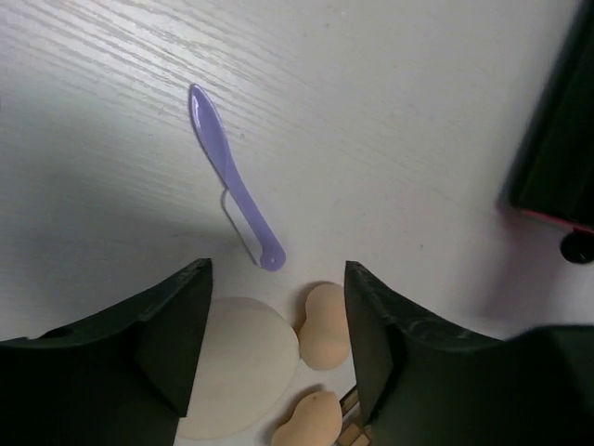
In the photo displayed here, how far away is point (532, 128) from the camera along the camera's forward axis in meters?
0.286

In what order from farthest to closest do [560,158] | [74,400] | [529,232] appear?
1. [529,232]
2. [560,158]
3. [74,400]

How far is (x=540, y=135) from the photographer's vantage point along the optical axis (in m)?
0.289

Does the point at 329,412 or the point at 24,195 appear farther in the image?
the point at 329,412

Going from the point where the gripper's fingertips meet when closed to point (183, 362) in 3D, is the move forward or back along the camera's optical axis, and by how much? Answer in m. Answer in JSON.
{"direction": "back", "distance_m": 0.039}

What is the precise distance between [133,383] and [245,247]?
0.128 metres

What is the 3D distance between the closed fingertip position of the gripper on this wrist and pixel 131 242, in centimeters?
7.4

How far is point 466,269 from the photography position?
0.996 feet

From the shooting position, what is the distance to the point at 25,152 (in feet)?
0.470

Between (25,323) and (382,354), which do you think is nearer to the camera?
(382,354)

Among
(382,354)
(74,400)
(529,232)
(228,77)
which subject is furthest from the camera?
(529,232)

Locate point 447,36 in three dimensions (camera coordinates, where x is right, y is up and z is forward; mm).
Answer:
(96, 116, 220)

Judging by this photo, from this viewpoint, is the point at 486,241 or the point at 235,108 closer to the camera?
the point at 235,108

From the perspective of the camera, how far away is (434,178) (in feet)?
0.830

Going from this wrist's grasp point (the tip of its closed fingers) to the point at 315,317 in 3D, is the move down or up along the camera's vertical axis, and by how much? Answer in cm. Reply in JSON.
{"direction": "down", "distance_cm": 3.7}

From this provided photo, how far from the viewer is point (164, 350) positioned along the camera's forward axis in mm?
94

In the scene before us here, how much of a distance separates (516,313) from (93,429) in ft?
1.331

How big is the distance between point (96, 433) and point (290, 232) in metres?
0.153

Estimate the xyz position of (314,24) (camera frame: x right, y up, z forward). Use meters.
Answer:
(0.012, 0.101, 0.180)

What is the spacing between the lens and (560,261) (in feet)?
1.239

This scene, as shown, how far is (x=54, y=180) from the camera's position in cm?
15.0

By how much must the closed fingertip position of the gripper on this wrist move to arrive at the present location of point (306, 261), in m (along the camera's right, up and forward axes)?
(0.016, -0.005, 0.075)

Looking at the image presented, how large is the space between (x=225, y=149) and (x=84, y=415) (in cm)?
13.3

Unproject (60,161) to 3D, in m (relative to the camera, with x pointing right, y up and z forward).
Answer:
(-0.095, 0.027, 0.149)

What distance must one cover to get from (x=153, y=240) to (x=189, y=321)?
74mm

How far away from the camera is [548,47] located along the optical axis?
10.42 inches

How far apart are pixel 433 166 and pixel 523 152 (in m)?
0.101
